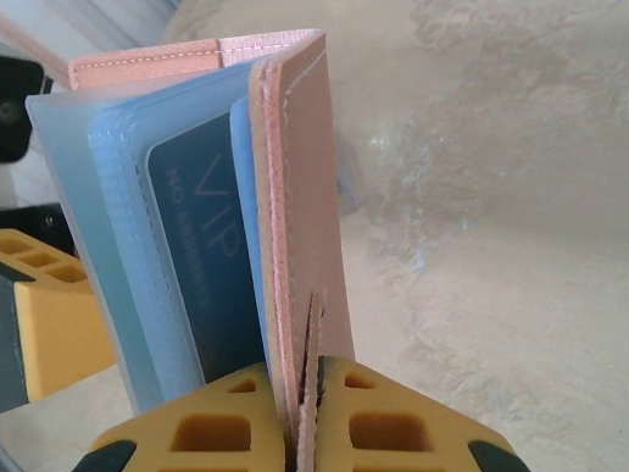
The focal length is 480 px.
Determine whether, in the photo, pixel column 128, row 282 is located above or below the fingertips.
above

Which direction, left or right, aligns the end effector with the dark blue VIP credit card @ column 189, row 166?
left

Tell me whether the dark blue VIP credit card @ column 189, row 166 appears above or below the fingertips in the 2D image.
above

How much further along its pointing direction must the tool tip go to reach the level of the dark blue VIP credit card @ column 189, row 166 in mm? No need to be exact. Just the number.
8

